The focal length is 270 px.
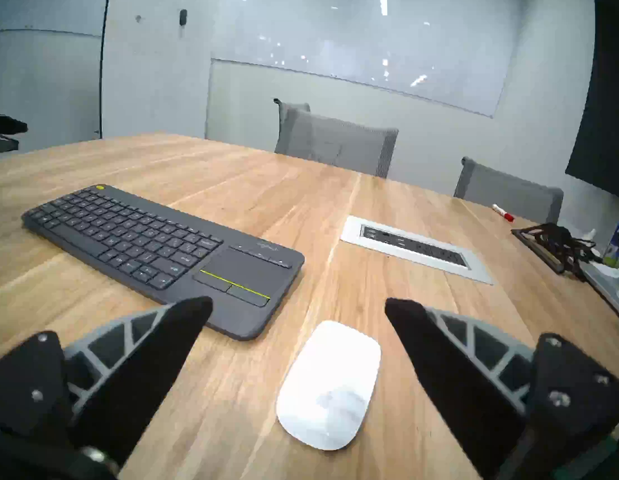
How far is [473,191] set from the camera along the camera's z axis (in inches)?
38.43

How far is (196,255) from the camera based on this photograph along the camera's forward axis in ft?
0.91

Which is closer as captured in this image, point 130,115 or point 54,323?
point 54,323

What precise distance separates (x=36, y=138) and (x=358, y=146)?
2.03m

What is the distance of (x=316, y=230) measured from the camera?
445mm

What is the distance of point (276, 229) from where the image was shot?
0.41 metres

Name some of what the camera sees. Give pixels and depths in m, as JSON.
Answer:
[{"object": "dark grey keyboard", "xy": [161, 248], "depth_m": 0.276}, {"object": "glossy white mouse", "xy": [330, 382], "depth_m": 0.182}]

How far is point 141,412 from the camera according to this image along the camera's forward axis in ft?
0.21

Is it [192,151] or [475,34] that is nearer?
[192,151]

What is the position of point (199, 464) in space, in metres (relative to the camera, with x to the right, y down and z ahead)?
(-0.060, 0.126, 0.132)

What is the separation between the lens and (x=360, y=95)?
7.946 ft

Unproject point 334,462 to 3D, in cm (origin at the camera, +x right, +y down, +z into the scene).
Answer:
(1.6, 13.5, 15.0)

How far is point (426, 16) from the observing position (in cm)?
201.5

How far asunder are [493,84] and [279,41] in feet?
6.62

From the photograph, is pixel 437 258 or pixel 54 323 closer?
pixel 54 323

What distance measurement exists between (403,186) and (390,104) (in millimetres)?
1875

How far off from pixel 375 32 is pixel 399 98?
631 millimetres

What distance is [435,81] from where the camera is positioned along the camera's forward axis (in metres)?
2.22
